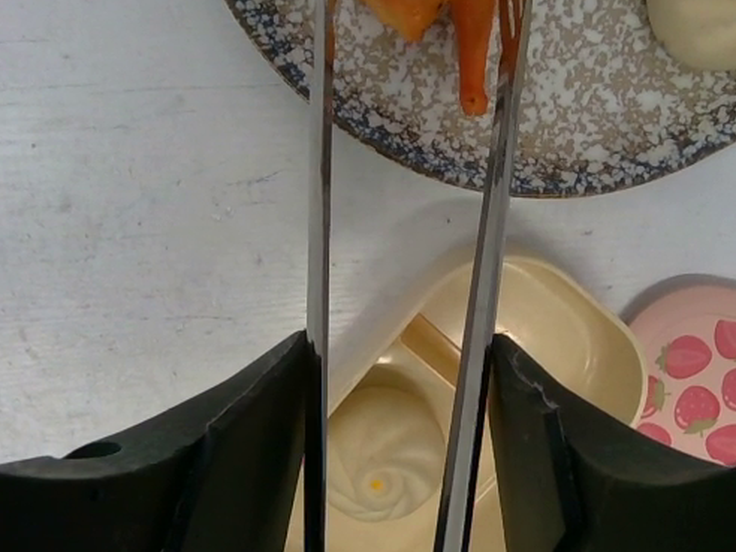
**Side of the speckled plate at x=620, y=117 with respect to the end effector: left or right?**
Right.

**How much approach distance remains between the fingertips and the speckled plate?**
Roughly 12cm.

